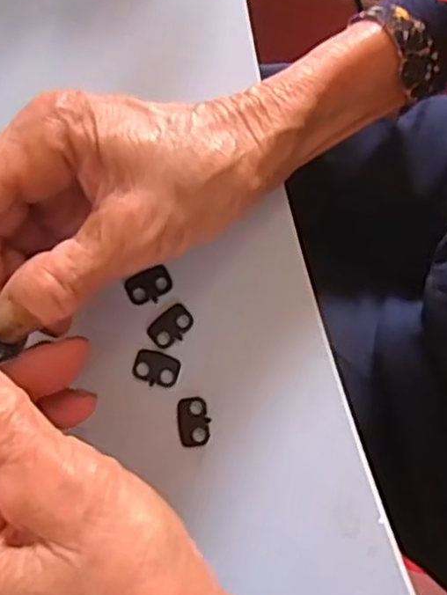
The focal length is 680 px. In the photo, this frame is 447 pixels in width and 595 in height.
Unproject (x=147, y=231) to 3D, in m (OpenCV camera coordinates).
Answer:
(-0.025, -0.022, 0.220)

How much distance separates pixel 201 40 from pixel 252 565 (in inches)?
8.63

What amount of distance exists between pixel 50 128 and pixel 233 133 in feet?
0.20

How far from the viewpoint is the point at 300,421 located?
0.28 metres

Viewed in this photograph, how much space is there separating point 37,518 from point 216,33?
0.691 feet

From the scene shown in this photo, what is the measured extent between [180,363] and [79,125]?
109mm

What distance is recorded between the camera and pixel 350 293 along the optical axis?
0.44 meters

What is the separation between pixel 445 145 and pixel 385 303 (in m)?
0.11

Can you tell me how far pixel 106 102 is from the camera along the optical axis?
231mm

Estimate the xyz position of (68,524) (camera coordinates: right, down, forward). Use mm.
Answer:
(-40, 56, 191)

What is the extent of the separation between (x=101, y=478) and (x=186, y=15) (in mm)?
200

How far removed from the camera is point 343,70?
246 millimetres

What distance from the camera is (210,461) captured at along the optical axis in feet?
0.92

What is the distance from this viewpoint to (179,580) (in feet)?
0.64

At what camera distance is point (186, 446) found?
281mm

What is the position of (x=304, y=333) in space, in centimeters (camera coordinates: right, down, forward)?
(3.3, 1.3, 28.7)

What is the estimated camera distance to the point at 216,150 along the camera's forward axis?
0.22m

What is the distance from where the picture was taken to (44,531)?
7.58 inches
